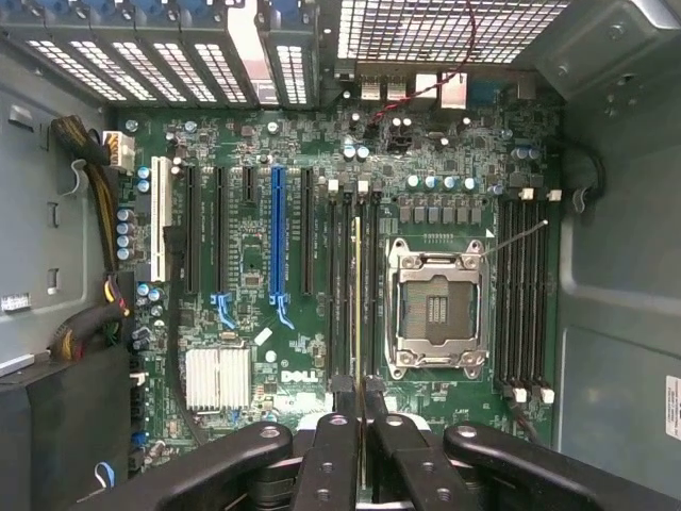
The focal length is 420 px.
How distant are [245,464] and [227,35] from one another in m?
0.19

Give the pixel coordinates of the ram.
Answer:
[358, 303]

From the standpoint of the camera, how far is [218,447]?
0.09 metres

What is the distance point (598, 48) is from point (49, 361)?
1.090 feet

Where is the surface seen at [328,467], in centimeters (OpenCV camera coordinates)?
(-0.2, 4.2, 8.4)

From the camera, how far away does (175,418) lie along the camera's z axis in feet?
1.00

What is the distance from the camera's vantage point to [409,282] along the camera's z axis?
1.002 ft

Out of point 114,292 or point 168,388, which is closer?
point 114,292

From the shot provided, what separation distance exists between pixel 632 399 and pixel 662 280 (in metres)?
0.07

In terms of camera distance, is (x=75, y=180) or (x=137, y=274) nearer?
(x=75, y=180)

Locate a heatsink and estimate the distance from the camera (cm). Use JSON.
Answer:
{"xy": [217, 378], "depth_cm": 29.9}

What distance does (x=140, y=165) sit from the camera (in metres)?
0.30

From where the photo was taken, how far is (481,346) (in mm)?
309

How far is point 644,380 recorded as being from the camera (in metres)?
0.23

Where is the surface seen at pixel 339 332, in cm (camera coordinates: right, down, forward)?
(0.1, 5.2, 30.5)

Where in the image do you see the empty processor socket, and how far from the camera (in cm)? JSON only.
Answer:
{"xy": [436, 310], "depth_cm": 30.7}

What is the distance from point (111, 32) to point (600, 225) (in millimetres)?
300

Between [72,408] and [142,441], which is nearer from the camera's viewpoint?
[72,408]

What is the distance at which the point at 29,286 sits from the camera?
0.723 feet

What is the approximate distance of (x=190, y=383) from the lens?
298mm
